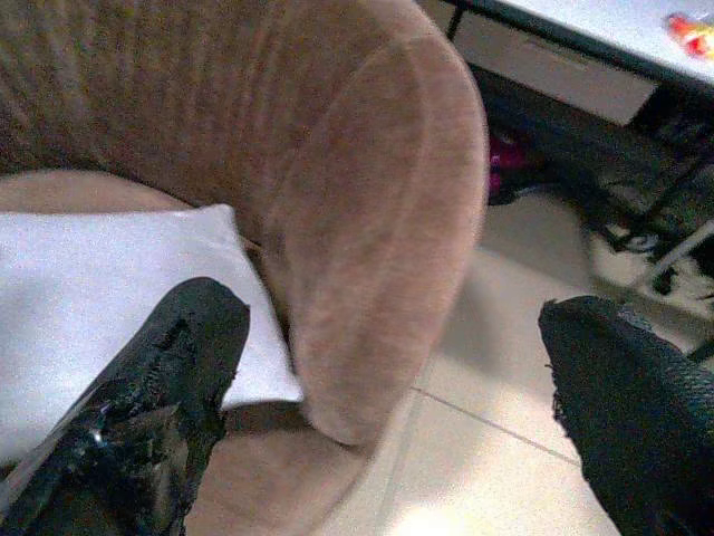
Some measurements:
Which is closer to the camera if you compare the surface at x=157, y=514 and the surface at x=289, y=147?
The surface at x=157, y=514.
depth from camera for the surface at x=397, y=97
I need it in inches.
About 18.4 in.
camera to the surface at x=161, y=344 distance pls
I need it in inches.
About 2.8 in.
